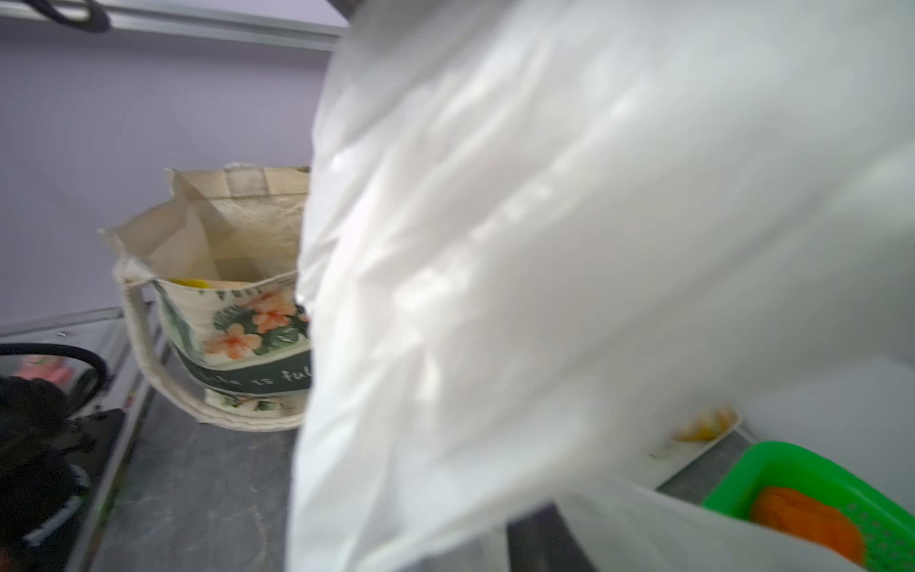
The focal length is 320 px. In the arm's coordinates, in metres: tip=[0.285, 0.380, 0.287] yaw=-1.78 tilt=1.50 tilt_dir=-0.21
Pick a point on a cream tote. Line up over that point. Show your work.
Cream tote: at (237, 317)
Where the gripper would land: below the image
Error right in the image ≈ -0.172 m
Error up in the image ≈ 0.152 m
Image right, in the arm's axes = (cos(yaw), sin(yaw)) = (cos(-1.78), sin(-1.78)) = (-0.208, -0.978)
Image up, in the arm's axes = (-sin(yaw), cos(yaw)) = (0.978, -0.208)
Move = error right × image right + error up × image up = -0.172 × (-0.208, -0.978) + 0.152 × (0.978, -0.208) = (0.184, 0.137) m
Target = tip + move = (0.285, 0.380) + (0.184, 0.137) = (0.469, 0.517) m
Distance to move = √(0.184² + 0.137²) = 0.229 m
Lined up already (within 0.02 m)? 0.229 ≥ 0.02, so no
